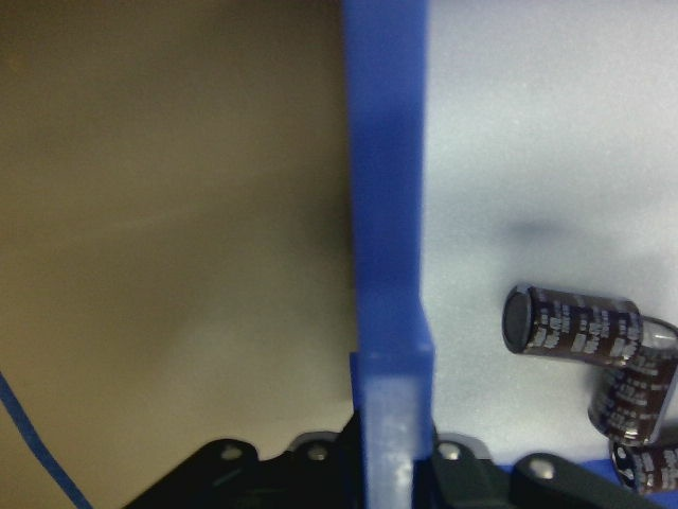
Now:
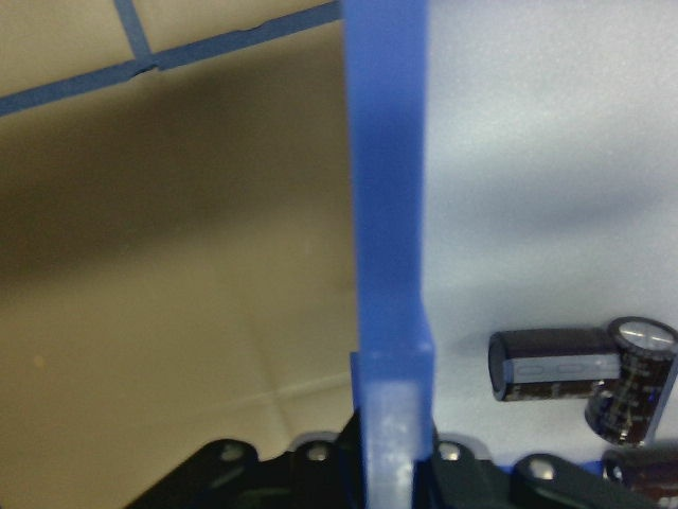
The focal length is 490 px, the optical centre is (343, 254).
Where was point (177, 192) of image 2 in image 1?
out of view
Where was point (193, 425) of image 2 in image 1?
[253, 195]
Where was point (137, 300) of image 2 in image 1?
out of view
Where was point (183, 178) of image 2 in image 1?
out of view
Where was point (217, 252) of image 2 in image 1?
out of view
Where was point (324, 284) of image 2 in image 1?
out of view
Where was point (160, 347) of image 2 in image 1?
[210, 47]
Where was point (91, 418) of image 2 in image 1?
[98, 175]
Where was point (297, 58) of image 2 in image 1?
out of view
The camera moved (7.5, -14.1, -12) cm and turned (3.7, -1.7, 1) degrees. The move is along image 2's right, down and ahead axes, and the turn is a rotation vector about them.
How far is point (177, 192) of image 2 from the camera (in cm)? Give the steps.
In image 1: out of view, so can't triangulate
Depth by eye ≈ 30.6 cm
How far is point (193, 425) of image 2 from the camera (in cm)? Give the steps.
In image 1: (253, 195)
Lens distortion: small
Without the rotation = (253, 195) rotated by (-3.7, 1.7, -1) degrees = (268, 229)
Parallax in y = 229 - 425 = -196 px
Pixels from centre = 229 - 254 = -25 px
Depth = (focal length * move down - pixels from centre * move ahead) / parallax = (490 * (-14.1) - (-25) * (-12)) / (-196) = (-6909 - 300) / (-196) = -7209 / (-196) = 36.8 cm
